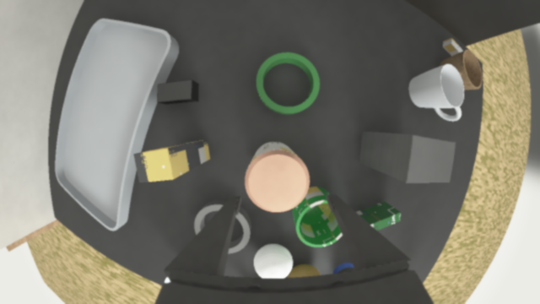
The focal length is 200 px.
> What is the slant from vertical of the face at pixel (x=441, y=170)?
Approx. 90 degrees.
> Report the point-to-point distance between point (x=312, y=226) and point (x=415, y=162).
Approx. 200 millimeters.
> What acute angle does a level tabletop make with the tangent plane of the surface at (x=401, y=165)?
Approx. 90 degrees.
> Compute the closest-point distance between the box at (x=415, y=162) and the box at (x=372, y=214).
Approx. 71 millimeters.
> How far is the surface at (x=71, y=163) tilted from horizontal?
Approx. 0 degrees.
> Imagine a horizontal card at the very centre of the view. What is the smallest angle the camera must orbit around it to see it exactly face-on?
Approx. 7 degrees.
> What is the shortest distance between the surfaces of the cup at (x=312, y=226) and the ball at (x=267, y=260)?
Approx. 44 millimeters.
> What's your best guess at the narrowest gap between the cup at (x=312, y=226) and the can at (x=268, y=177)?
Approx. 32 millimeters.
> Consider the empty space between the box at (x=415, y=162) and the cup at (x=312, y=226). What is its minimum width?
Approx. 72 millimeters.
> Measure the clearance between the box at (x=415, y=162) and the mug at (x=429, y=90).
Approx. 68 millimeters.
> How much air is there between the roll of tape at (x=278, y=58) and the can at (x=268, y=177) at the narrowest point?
Approx. 45 millimeters.
